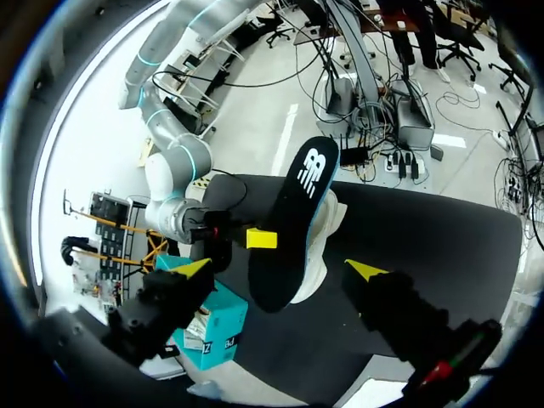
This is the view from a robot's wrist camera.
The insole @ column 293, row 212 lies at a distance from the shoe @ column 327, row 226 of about 167 millimeters.
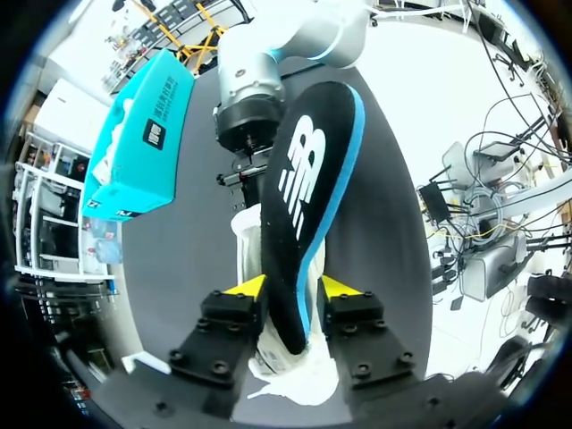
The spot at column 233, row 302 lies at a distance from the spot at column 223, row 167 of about 273 millimeters.
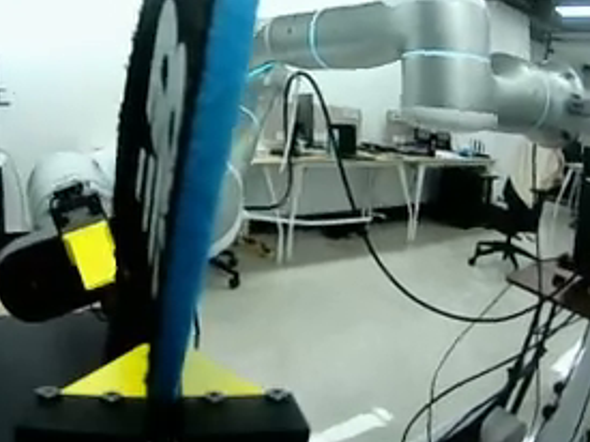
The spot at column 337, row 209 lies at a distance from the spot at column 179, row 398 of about 4301 millimeters.
